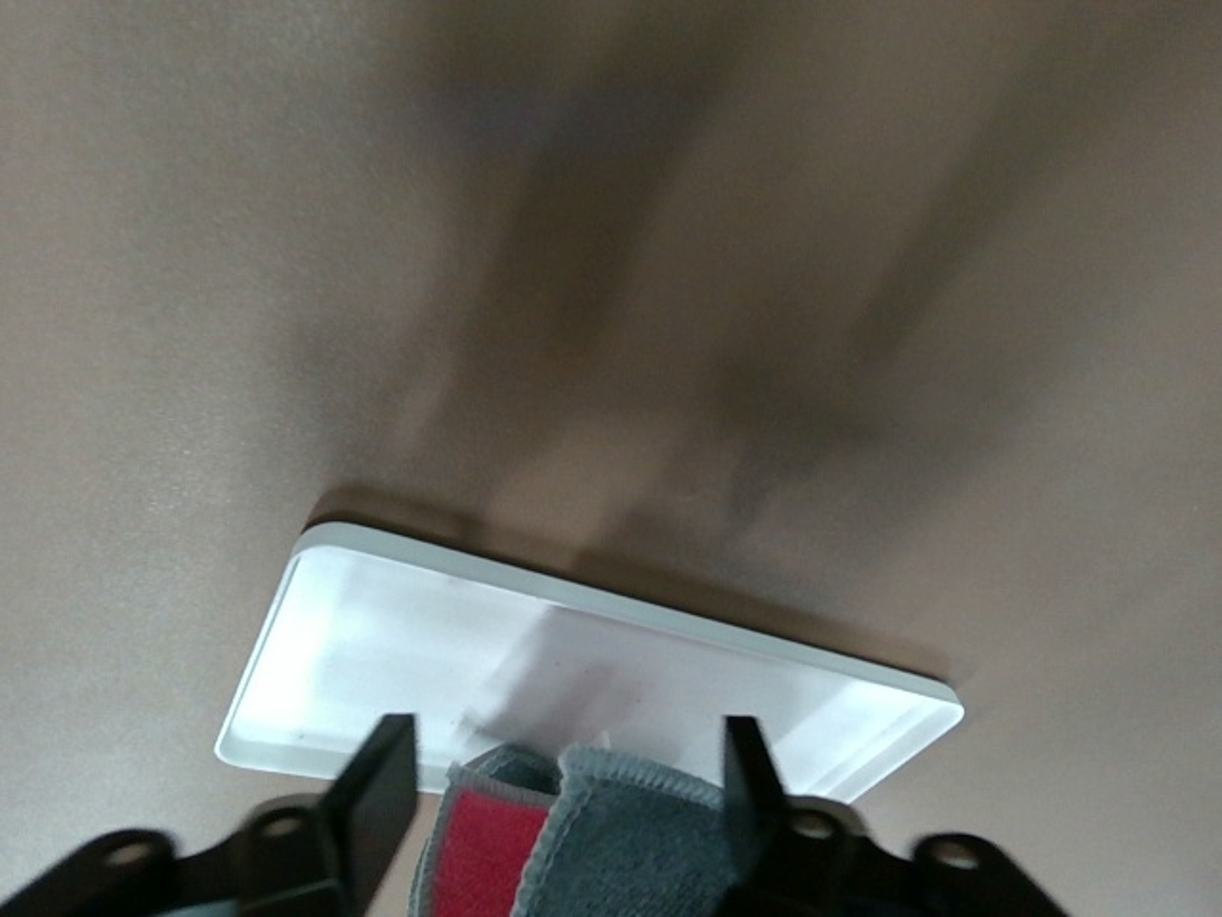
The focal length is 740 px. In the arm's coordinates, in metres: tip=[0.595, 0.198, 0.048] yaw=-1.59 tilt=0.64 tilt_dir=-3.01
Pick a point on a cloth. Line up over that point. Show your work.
Cloth: pixel (573, 841)
Spot straight below the gripper: (570, 746)
Gap right in the picture ≈ -0.001 m
Gap up in the picture ≈ 0.005 m, ignoring height (the point only appears below the landing spot because of the viewpoint)
Picture right, in the arm's axes = (cos(yaw), sin(yaw)) = (cos(-1.59), sin(-1.59)) = (-0.019, -1.000)
Picture up, in the arm's axes = (-sin(yaw), cos(yaw)) = (1.000, -0.019)
Move = gap right * picture right + gap up * picture up = -0.001 * (-0.019, -1.000) + 0.005 * (1.000, -0.019) = (0.005, 0.001) m
New position = tip + move = (0.595, 0.198) + (0.005, 0.001) = (0.600, 0.199) m
Distance to move = sqrt(0.005^2 + 0.001^2) = 0.005 m
Already lined up (within 0.02 m)? 0.005 < 0.02, so yes
